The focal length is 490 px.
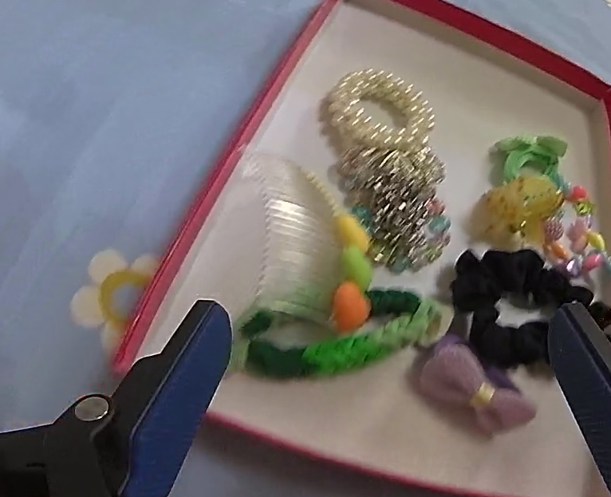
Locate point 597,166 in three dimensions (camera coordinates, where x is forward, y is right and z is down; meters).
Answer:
(0.281, 0.191, -0.051)

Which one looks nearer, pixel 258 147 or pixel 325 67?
pixel 258 147

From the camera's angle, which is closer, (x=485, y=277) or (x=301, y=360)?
(x=301, y=360)

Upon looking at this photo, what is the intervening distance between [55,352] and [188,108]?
13.8 cm

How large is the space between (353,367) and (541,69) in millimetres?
252

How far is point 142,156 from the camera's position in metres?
0.227

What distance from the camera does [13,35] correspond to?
24.7 centimetres

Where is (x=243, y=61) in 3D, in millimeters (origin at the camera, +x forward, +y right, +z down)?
(266, -38, -105)

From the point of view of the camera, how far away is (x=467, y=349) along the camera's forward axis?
18.9cm

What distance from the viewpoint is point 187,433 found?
0.305ft

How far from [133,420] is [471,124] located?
25.9 cm

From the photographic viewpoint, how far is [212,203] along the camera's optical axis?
0.204 meters

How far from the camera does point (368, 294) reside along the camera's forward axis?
0.672ft

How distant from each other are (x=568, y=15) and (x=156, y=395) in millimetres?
446

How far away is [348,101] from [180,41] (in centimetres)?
10.8

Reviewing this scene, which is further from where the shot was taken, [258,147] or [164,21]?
[164,21]

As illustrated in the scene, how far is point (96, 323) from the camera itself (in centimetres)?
18.6

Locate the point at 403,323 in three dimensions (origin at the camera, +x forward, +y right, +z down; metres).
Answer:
(0.194, 0.038, 0.031)

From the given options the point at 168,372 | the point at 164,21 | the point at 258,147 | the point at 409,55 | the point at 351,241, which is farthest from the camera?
the point at 409,55

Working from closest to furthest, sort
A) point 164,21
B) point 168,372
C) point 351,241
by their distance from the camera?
1. point 168,372
2. point 351,241
3. point 164,21

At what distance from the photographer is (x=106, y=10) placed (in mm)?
267

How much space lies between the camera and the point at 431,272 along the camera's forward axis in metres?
0.227

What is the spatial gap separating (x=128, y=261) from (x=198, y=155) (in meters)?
0.064
